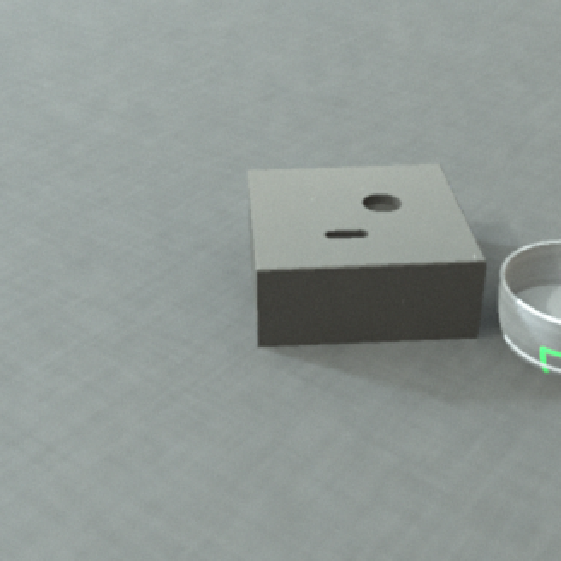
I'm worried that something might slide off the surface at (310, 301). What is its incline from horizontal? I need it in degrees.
90
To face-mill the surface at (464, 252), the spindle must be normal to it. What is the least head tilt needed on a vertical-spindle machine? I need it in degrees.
1
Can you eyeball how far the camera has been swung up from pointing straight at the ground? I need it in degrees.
57
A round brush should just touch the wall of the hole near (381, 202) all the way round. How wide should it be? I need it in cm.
1.3
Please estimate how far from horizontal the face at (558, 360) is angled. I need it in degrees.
78
